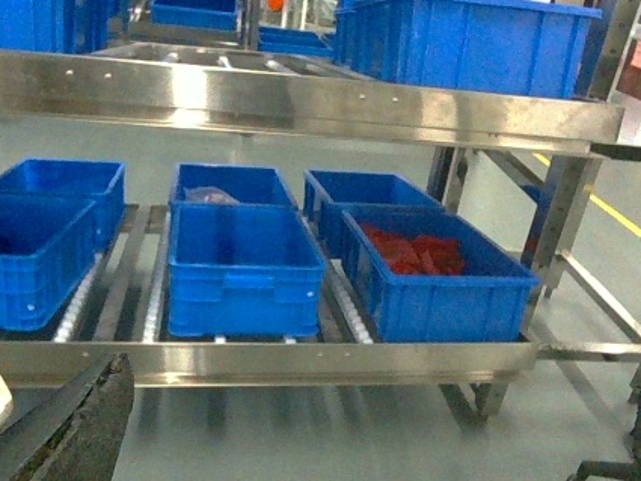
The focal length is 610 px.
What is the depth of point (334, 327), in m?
1.339
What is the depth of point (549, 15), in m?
1.051
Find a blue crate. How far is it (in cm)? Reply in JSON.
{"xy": [478, 306], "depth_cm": 130.4}
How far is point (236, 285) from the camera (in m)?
1.231
